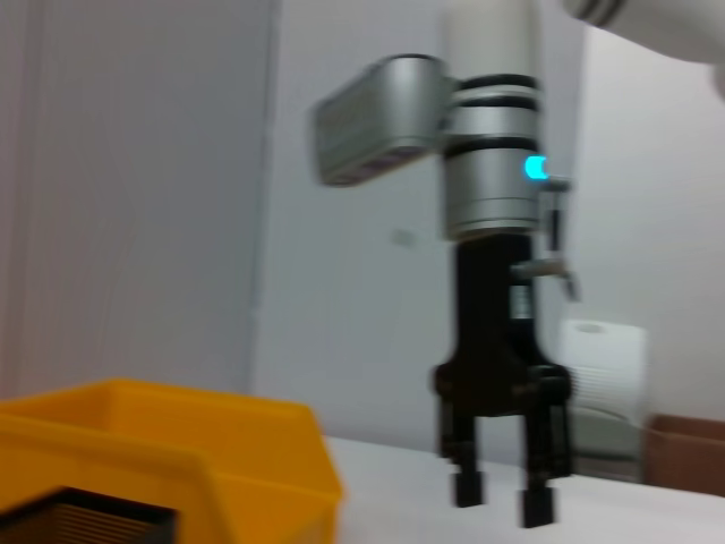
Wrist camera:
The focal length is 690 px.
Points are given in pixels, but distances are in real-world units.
Kindly provide the distance between point (304, 184) and point (621, 164).
1.93 m.
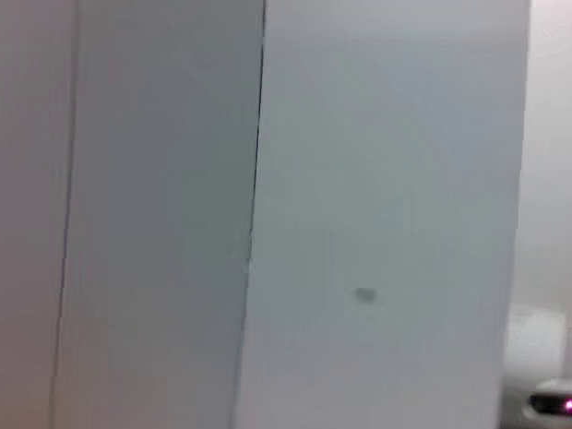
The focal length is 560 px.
Kindly provide the distance between point (294, 284) and point (470, 184).
0.31 m.
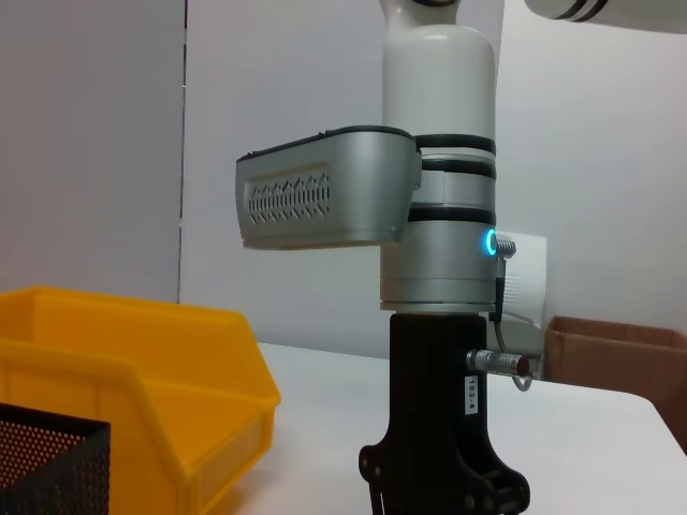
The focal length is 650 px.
Kindly provide the distance between point (94, 30) and point (53, 471).
0.54 m.
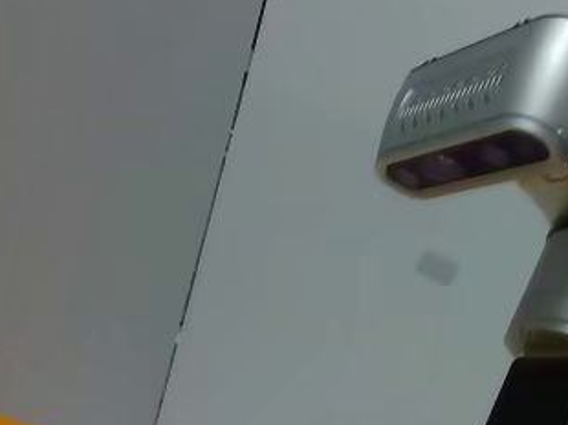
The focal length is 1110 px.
Kindly provide the distance between point (371, 21) and point (303, 413).
0.32 m.
